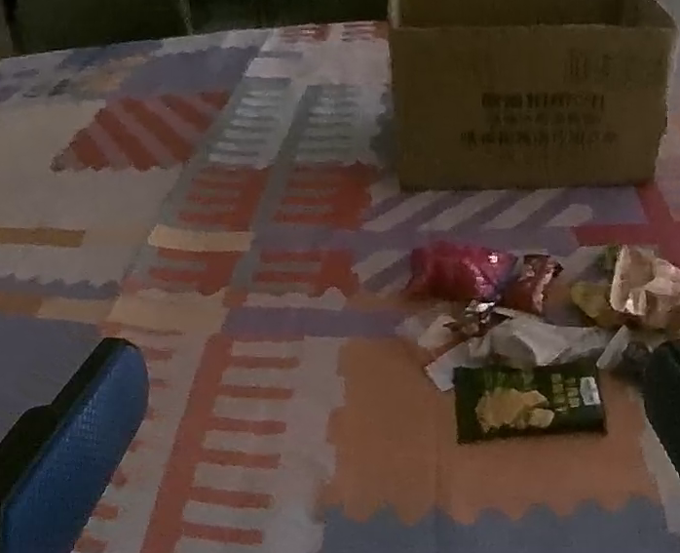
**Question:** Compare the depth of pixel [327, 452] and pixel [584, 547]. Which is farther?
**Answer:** pixel [327, 452]

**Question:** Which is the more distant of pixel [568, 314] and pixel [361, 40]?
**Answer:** pixel [361, 40]

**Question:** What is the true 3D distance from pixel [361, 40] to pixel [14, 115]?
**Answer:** around 52.2 centimetres

